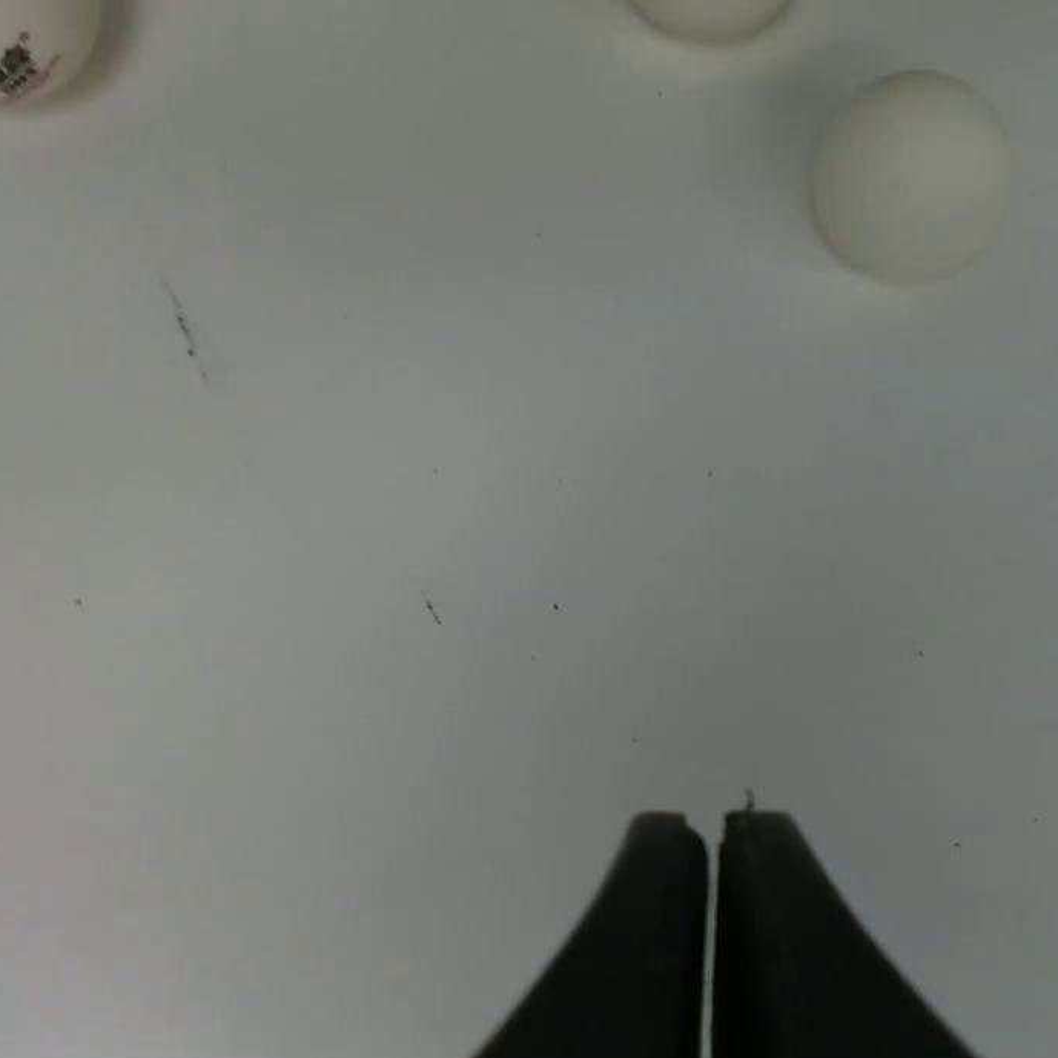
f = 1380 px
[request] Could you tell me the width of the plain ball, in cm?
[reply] 3.9 cm.
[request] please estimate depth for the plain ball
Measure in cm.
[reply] 26.7 cm.
